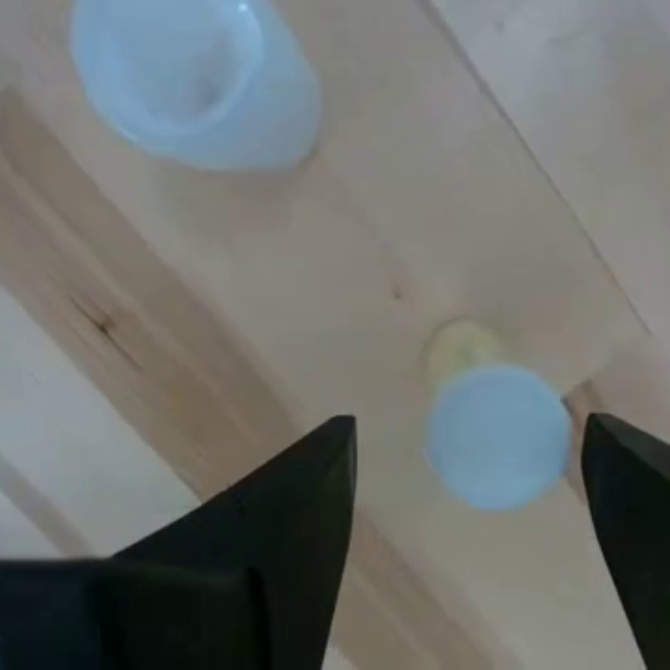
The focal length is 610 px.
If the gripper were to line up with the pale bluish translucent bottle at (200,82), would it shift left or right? left
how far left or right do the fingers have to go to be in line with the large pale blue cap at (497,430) right by 0.5 centimeters
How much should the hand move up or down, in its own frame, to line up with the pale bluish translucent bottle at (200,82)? up by 6.1 centimeters
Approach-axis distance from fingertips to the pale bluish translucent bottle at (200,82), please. 1.2 centimeters
